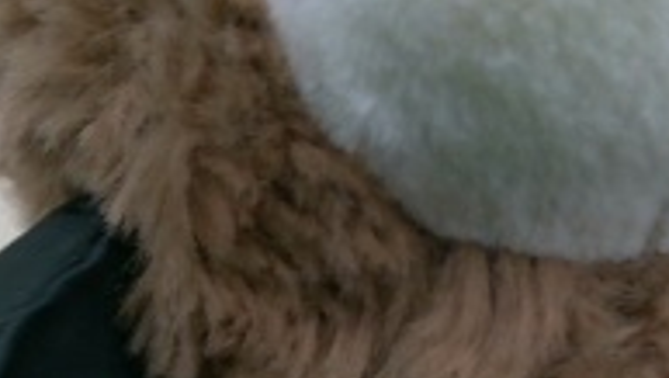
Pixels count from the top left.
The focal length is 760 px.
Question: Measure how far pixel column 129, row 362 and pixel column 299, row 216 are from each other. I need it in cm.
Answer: Roughly 2.5 centimetres

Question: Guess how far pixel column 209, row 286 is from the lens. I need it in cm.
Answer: Roughly 7.6 centimetres

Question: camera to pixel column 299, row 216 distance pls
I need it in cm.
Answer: Roughly 7.3 centimetres

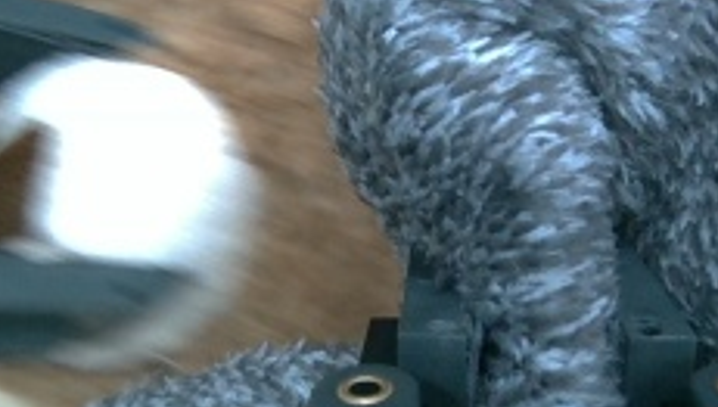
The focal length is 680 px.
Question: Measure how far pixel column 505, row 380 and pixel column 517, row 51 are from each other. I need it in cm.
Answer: Roughly 3.9 centimetres

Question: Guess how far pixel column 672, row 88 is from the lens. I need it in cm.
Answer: Roughly 8.1 centimetres

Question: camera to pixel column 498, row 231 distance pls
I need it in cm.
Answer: Roughly 7.7 centimetres

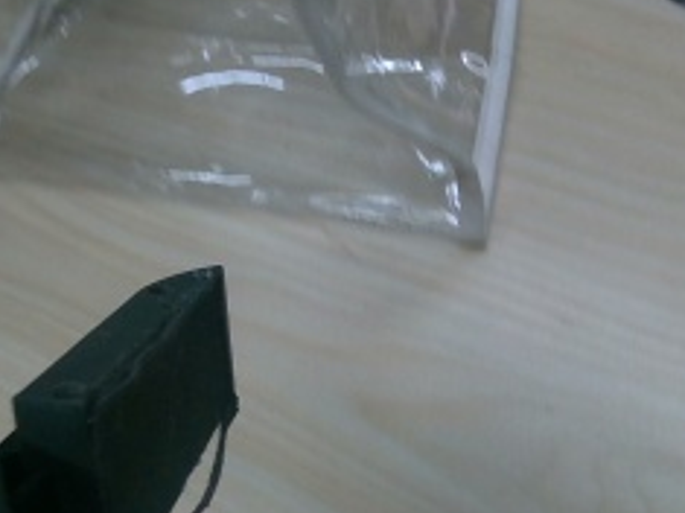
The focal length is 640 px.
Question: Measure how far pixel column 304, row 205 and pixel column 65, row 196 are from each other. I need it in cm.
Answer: Roughly 10.1 centimetres

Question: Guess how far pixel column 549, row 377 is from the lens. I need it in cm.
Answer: Roughly 20.1 centimetres

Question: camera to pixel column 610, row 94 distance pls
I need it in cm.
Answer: Roughly 26.7 centimetres

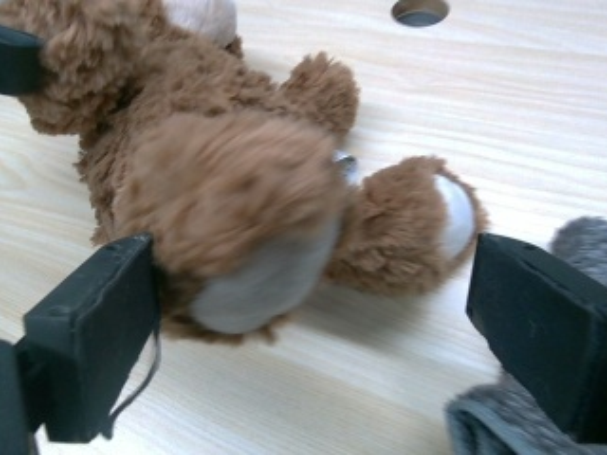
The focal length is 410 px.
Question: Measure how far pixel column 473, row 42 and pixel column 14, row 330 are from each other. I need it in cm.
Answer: Roughly 40.2 centimetres

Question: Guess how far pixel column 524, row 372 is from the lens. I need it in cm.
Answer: Roughly 8.2 centimetres

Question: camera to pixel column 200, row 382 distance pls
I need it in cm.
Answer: Roughly 23.0 centimetres

